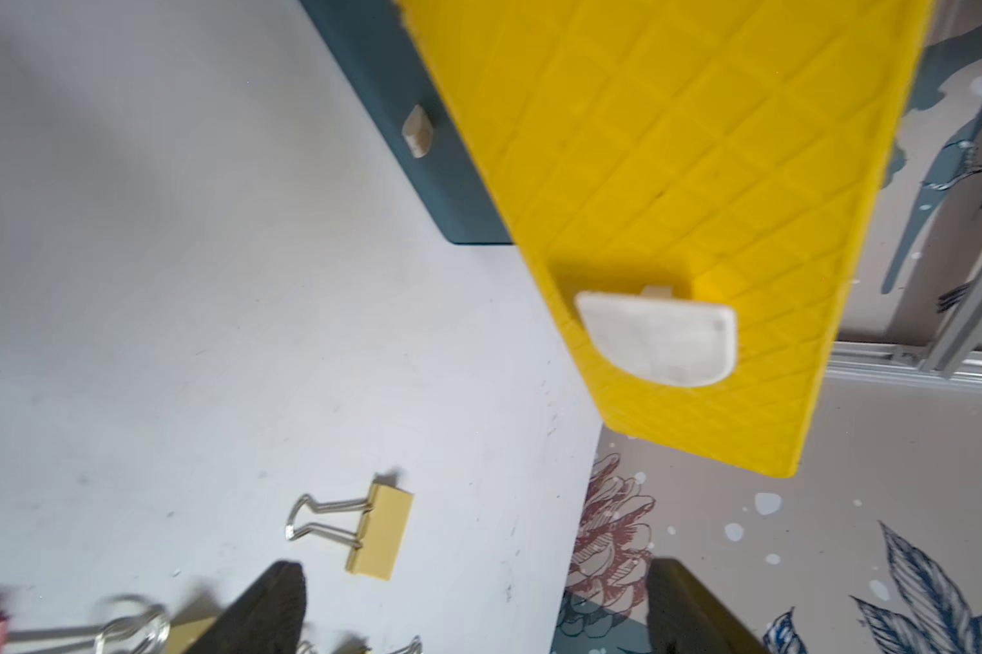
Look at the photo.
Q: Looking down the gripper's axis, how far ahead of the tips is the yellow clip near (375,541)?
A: 126 millimeters.
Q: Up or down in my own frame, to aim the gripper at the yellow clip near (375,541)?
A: Down.
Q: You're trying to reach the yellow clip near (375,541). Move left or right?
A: Left.
